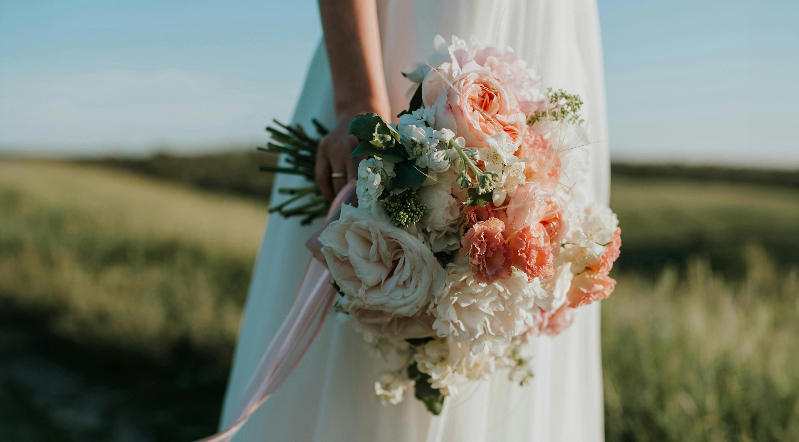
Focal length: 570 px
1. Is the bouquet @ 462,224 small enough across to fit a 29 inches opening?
yep
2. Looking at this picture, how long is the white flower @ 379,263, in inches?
4.4 inches
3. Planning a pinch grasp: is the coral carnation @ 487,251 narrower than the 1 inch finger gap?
nope
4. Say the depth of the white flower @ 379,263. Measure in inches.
20.3 inches
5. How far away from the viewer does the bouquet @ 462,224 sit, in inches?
21.2 inches
